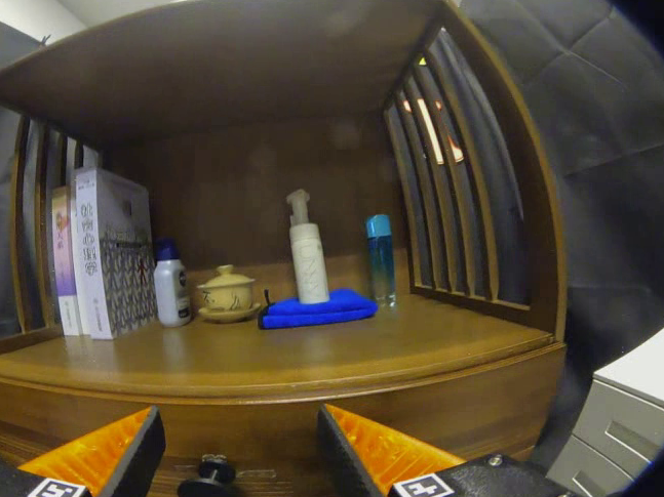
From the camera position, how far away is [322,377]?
0.213 meters

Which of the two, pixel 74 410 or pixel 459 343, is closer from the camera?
pixel 74 410

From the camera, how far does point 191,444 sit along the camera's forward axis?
6.94 inches

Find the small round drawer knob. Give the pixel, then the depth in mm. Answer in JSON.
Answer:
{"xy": [207, 485], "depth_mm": 143}

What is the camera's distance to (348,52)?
14.34 inches

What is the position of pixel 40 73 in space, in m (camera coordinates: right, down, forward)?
(-0.305, -0.250, 0.222)

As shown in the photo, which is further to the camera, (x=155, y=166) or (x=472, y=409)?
(x=155, y=166)

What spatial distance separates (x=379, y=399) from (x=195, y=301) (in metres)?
0.408

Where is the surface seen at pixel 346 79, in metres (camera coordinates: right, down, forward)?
(0.039, -0.285, 0.441)

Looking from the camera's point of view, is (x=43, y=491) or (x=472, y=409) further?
(x=472, y=409)

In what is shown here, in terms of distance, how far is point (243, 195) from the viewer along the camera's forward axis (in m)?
0.556

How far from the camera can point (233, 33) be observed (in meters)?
0.285

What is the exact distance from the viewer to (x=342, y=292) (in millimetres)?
525

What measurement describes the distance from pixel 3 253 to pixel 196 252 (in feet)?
2.132

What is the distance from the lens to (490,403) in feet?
0.675

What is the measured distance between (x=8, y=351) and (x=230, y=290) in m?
0.299

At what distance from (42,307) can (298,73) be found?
50.9cm

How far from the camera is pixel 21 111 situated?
0.270 metres
